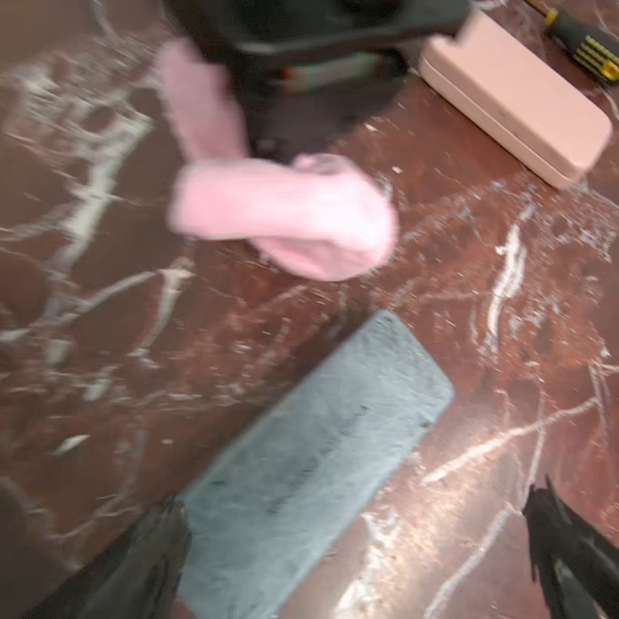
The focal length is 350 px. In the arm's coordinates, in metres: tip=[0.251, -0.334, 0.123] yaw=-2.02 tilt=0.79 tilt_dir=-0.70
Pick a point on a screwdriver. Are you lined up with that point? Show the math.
Screwdriver: at (591, 48)
Spot straight below the gripper: (316, 464)
Gap right in the picture ≈ 0.255 m
Gap up in the picture ≈ 0.337 m
Picture right, in the arm's axes = (cos(yaw), sin(yaw)) = (cos(-2.02), sin(-2.02)) = (-0.434, -0.901)
Picture up, in the arm's axes = (-sin(yaw), cos(yaw)) = (0.901, -0.434)
Move = gap right × picture right + gap up × picture up = 0.255 × (-0.434, -0.901) + 0.337 × (0.901, -0.434) = (0.193, -0.376) m
Goal = tip + move = (0.251, -0.334) + (0.193, -0.376) = (0.444, -0.710) m
Distance to move = √(0.193² + (-0.376)²) = 0.423 m
Lined up (within 0.02 m)? 0.423 ≥ 0.02, so no
